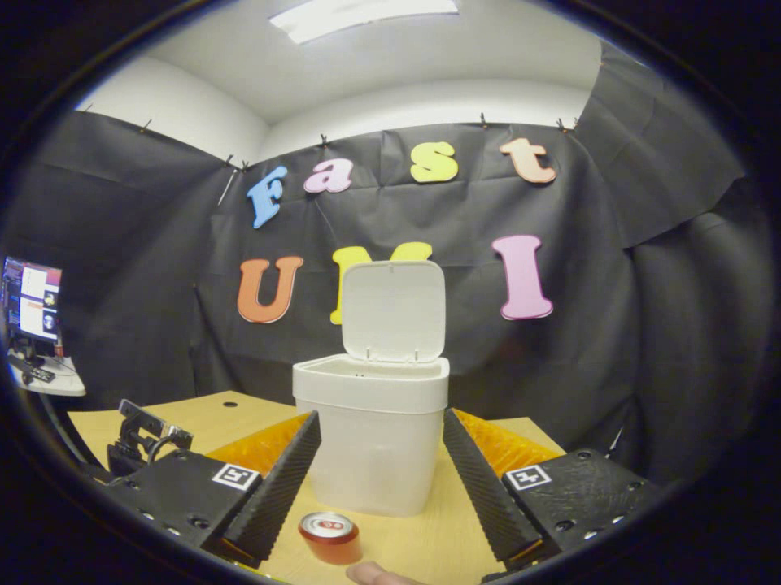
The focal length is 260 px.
Query: Could you tell me whether the lid at 394,295 would fit into a gap 50 centimeters wide?
Result: Yes.
Query: Give me the depth of the lid at 394,295. (in centimeters)
Result: Approximately 46.5 centimeters.
